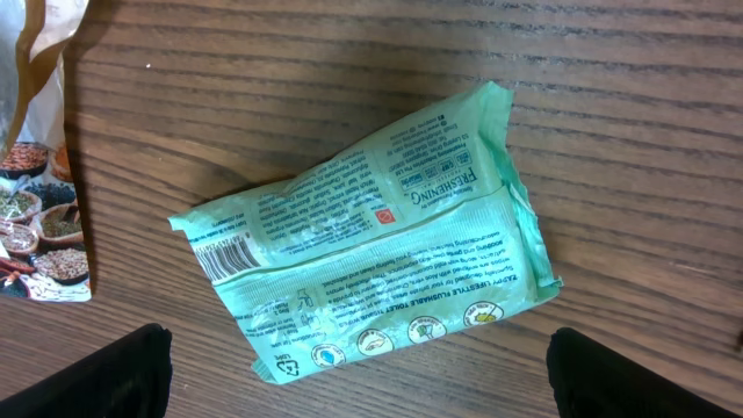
If the arm is centered on the packet at (375,254) and needs to be centered on the barcode, does it move right or left in the camera view?

Left.

To swap the barcode and the packet at (375,254), which way should someone at the camera slide the barcode, right or left?

Right.

With the barcode in the right hand and the packet at (375,254) in the left, each pinched across its width, which hand has the larger gap between its fingers, right arm or left arm?

Left arm.

Is the arm more likely to bump nearby things while moving the packet at (375,254) than while moving the barcode?

Yes.

